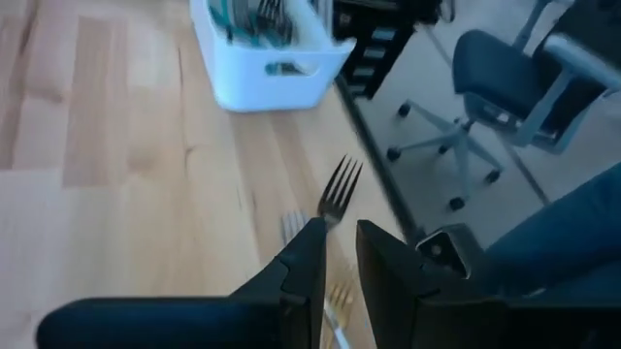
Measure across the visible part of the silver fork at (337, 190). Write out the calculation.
Real size ≈ 2.5 cm
Opposite edges: (327, 186), (350, 197)
Size in pixels = √((350 - 327)² + (197 - 186)²) = 25 px
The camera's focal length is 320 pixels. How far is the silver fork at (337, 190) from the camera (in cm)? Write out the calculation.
Distance = focal length × real size / size in pixels = 320 × 2.5 / 25 = 32.0 cm
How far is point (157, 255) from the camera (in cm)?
22.6
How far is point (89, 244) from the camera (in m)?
0.216
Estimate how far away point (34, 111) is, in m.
0.257
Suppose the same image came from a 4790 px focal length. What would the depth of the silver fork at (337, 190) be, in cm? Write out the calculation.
Distance = focal length × real size / size in pixels = 4790 × 2.5 / 25 = 479.0 cm
